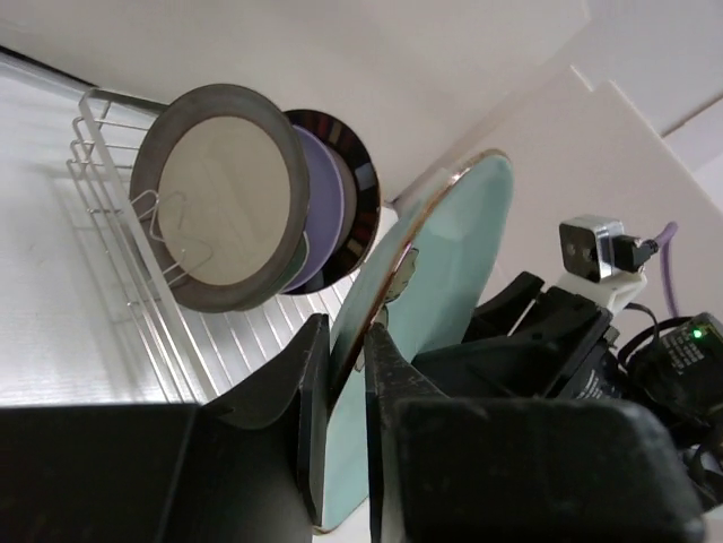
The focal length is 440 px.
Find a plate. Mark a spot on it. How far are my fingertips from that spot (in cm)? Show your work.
Where the fingertips would meet: at (347, 326), depth ≈ 14.9 cm
Plate: at (221, 170), depth ≈ 42.9 cm
Forward = object depth - fingertip depth = 42.9 - 14.9 = 28.0 cm
Right of the fingertips ≈ -13.3 cm
Down from the fingertips ≈ -12.1 cm
Total distance = √(forward² + right² + down²) = √(28.0² + (-13.3)² + (-12.1)²) = 33.3 cm
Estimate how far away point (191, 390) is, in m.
0.436
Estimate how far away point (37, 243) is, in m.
0.404
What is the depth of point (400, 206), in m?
1.118
